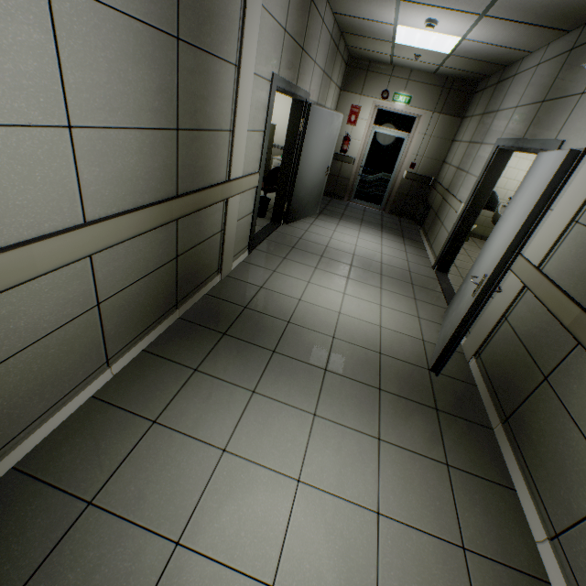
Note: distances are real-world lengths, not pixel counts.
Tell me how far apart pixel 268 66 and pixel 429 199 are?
5.95m

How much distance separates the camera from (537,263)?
2.58m

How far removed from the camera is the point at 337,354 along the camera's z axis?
9.38 feet

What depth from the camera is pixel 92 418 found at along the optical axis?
1.86 meters

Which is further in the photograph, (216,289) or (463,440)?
(216,289)

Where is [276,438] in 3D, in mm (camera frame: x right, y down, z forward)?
(-110, 994, 2008)

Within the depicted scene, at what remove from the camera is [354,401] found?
2.42 m

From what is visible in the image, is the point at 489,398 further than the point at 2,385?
Yes

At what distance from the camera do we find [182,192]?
7.52ft

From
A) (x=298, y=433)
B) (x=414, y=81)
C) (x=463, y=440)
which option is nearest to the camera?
(x=298, y=433)

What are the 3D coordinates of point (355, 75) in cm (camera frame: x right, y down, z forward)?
(155, -537, 724)

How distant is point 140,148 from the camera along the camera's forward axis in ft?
5.73

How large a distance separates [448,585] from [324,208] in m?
7.02

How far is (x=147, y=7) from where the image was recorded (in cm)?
150

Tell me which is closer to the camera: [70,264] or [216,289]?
[70,264]

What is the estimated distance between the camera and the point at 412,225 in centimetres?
789

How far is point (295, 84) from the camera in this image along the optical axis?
3994mm

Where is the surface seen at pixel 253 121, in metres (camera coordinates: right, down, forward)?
(-0.42, -1.81, 3.10)

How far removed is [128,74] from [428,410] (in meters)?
3.09

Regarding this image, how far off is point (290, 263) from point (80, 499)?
3402mm

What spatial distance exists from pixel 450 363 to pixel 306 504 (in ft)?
7.22

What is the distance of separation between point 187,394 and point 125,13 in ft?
7.25

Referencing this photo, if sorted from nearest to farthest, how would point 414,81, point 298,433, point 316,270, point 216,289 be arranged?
point 298,433, point 216,289, point 316,270, point 414,81
